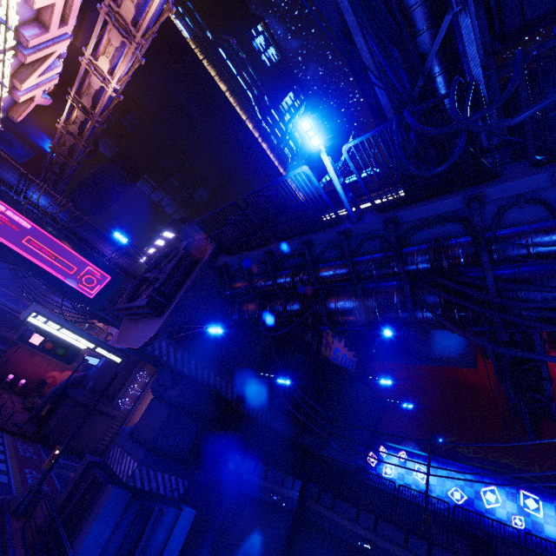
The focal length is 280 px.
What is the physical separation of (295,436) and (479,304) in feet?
53.4

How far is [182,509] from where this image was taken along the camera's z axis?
38.2 feet

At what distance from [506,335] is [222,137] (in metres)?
86.3

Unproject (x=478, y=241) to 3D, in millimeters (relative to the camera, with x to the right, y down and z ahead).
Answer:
(4617, -851, 6410)

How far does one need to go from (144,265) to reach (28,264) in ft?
31.1

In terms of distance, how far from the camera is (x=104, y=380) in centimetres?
2711

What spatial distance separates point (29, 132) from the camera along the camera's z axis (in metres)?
53.3

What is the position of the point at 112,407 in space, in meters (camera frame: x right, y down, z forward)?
(-16.06, 12.52, 26.98)

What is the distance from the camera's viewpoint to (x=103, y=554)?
967cm

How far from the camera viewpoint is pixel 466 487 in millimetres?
17609

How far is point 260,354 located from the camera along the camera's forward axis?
15453 millimetres

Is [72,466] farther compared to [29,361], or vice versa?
[29,361]

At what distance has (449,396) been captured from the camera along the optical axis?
21.9m

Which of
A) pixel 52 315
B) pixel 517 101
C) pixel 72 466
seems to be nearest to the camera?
pixel 517 101

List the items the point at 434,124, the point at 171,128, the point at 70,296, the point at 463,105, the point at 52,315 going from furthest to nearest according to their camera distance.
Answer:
the point at 171,128, the point at 70,296, the point at 52,315, the point at 434,124, the point at 463,105

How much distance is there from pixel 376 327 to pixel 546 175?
18.6 feet

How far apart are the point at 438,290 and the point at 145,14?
23.0 metres

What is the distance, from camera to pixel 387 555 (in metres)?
13.0

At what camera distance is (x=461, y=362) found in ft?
75.9

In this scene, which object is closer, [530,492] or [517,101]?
[517,101]

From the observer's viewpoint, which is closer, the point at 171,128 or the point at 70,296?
the point at 70,296

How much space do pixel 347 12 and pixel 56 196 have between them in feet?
81.8

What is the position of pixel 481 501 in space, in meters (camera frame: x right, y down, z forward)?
(12.32, 13.53, 16.81)
